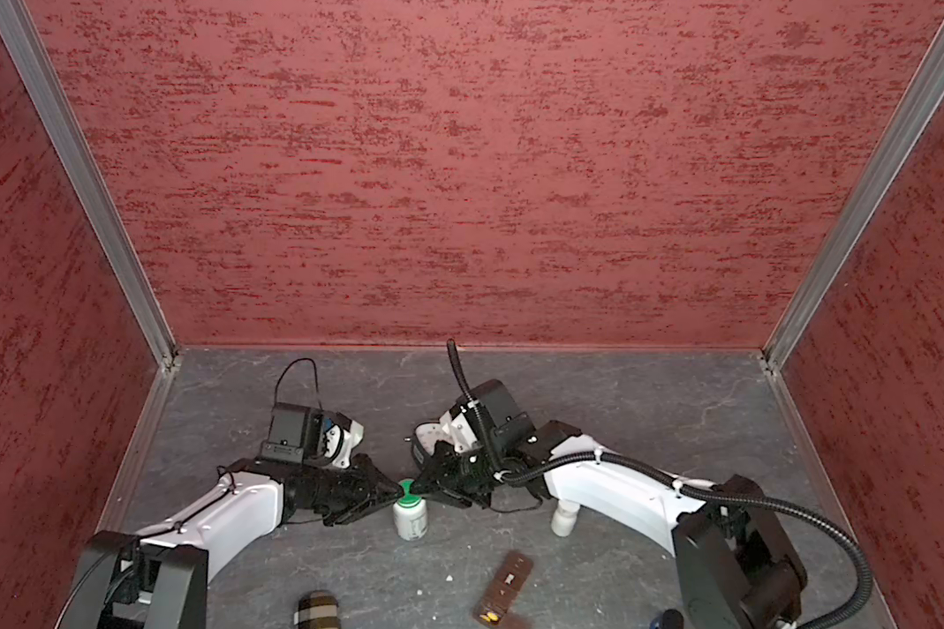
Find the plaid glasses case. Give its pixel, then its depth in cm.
(319, 614), 87.4 cm
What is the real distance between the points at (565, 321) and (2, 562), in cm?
96.5
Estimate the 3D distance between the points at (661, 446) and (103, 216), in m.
0.996
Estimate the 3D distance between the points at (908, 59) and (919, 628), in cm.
78.3
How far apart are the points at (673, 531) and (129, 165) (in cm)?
93.9
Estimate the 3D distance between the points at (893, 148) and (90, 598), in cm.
114.5
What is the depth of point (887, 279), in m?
0.971
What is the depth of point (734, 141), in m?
0.939
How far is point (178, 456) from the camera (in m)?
1.089
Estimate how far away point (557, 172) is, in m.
0.976
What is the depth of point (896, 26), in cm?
82.2
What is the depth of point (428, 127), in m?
0.915
